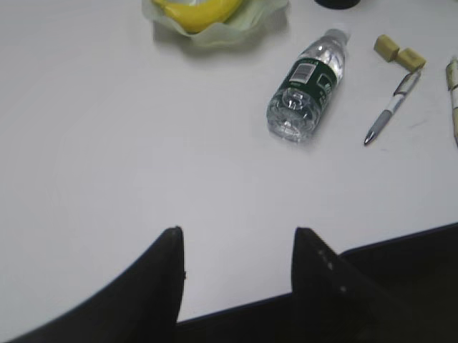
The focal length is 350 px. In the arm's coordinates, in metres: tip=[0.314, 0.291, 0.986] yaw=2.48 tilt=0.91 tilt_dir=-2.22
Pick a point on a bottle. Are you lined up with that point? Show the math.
Bottle: pixel (306, 89)
Spot straight below the gripper: (234, 329)
Error right in the picture ~ 0.075 m
Error up in the picture ~ 0.229 m
Picture right, in the arm's axes = (cos(yaw), sin(yaw)) = (cos(2.48), sin(2.48)) = (-0.789, 0.614)
Picture up, in the arm's axes = (-sin(yaw), cos(yaw)) = (-0.614, -0.789)
Move = error right * picture right + error up * picture up = 0.075 * (-0.789, 0.614) + 0.229 * (-0.614, -0.789) = (-0.200, -0.135) m
Goal = tip + move = (0.314, 0.291) + (-0.200, -0.135) = (0.114, 0.156) m
Length of the move = sqrt((-0.200)**2 + (-0.135)**2) = 0.241 m
Lined up (within 0.02 m)? 0.241 >= 0.02, so no
